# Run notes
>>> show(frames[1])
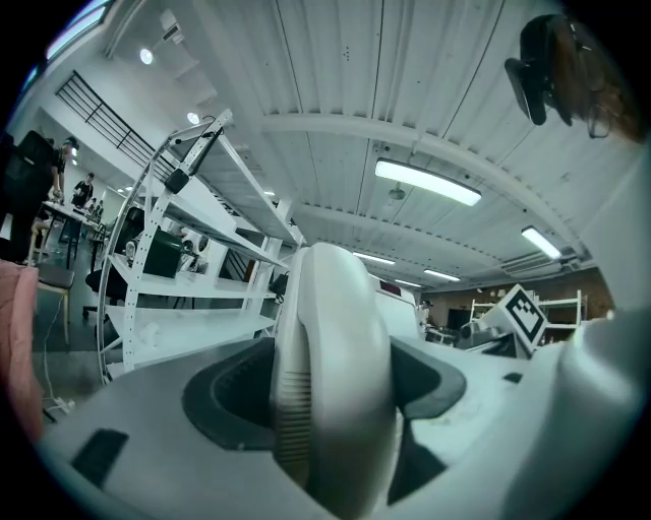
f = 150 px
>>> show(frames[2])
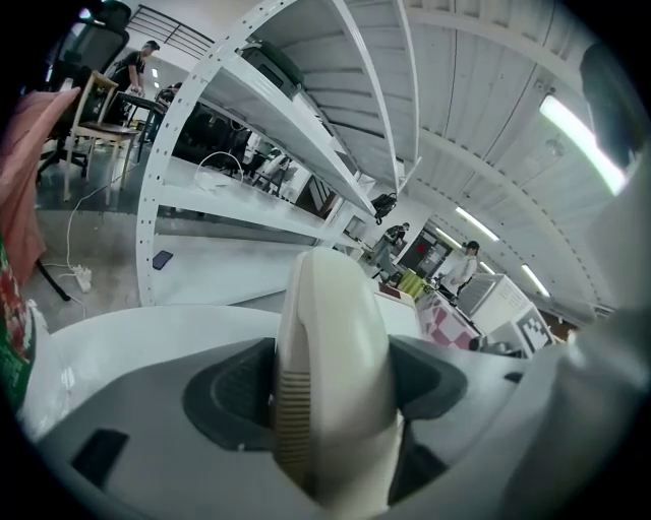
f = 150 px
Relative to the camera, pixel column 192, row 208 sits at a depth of 0.34 m.
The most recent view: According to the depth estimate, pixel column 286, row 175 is 2.11 m from the camera.
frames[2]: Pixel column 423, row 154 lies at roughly 2.52 m from the camera.
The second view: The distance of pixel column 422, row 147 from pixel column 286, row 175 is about 2.72 m.
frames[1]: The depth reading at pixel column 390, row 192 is 1.67 m.
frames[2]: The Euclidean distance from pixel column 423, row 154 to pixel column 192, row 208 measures 3.87 m.
